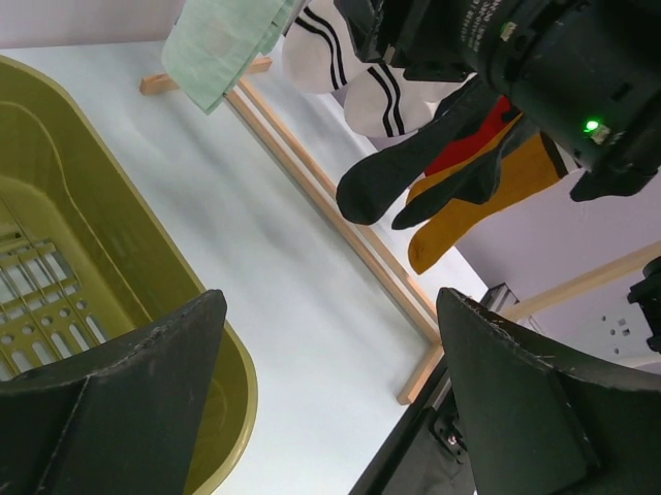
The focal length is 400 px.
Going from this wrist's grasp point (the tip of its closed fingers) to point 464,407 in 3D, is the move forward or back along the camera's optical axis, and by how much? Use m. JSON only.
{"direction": "back", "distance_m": 0.031}

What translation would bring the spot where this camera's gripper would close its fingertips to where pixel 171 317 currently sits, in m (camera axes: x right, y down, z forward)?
(-0.043, 0.003, -0.035)

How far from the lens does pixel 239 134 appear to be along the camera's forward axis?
644 millimetres

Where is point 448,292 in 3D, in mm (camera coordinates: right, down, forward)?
(40, 16, 136)

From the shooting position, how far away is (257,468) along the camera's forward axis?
0.431 metres

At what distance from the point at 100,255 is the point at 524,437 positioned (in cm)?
41.7

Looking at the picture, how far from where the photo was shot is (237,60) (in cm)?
42.8

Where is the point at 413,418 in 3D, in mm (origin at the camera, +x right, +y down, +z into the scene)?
(120, 250, 573)

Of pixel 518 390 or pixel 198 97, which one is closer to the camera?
pixel 518 390

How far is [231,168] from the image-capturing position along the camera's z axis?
1.983 ft

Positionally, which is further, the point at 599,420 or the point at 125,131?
the point at 125,131

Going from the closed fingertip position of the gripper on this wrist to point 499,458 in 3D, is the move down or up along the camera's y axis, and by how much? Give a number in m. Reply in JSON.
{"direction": "down", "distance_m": 0.033}

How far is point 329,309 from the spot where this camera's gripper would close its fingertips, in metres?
0.438

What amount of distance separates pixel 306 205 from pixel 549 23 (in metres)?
0.487

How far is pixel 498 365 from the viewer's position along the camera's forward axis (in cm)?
9.4

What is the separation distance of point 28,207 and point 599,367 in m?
0.493

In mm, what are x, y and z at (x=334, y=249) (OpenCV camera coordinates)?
(6, 7, 641)

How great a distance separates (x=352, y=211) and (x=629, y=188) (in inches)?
11.11

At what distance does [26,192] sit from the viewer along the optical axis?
41.1 centimetres

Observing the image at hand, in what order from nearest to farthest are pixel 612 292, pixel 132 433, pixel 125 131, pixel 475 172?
pixel 132 433, pixel 475 172, pixel 125 131, pixel 612 292

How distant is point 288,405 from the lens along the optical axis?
48.2cm

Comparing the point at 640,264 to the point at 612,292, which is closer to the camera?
the point at 640,264

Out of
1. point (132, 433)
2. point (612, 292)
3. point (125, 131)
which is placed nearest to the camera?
point (132, 433)

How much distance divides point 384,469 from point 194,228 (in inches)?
15.65

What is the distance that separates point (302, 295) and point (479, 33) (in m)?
0.420

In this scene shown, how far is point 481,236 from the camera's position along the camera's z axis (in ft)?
2.742

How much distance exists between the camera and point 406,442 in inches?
21.39
